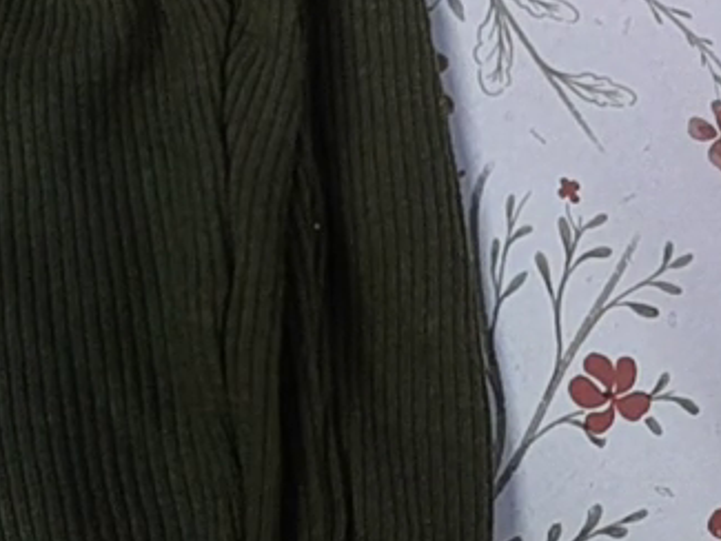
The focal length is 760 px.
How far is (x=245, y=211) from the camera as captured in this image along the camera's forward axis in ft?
0.332

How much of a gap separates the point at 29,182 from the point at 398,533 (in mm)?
70

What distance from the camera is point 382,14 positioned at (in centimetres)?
11.7

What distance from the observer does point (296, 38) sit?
0.109 meters

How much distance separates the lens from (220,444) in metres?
0.095

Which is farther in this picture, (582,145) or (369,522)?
(582,145)

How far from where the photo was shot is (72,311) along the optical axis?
9.7 cm

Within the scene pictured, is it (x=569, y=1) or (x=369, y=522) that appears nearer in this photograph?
(x=369, y=522)

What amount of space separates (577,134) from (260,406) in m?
0.068

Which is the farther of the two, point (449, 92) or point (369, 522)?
point (449, 92)

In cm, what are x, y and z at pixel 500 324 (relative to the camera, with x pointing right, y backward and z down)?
(2.1, -11.3, 0.8)

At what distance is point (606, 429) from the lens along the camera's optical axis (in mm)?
110

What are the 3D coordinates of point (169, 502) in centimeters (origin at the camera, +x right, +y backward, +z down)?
(-2.5, -9.3, 3.0)

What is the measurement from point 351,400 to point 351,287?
0.016 metres

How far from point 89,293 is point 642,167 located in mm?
89

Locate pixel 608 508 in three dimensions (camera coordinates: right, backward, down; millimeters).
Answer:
(39, -107, 35)

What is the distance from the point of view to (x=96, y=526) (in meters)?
0.089

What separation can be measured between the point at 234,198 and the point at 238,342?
0.020 m

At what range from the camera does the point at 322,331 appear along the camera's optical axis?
0.102 m

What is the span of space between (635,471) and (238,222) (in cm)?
7.0

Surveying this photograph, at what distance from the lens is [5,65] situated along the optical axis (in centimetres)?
10.4
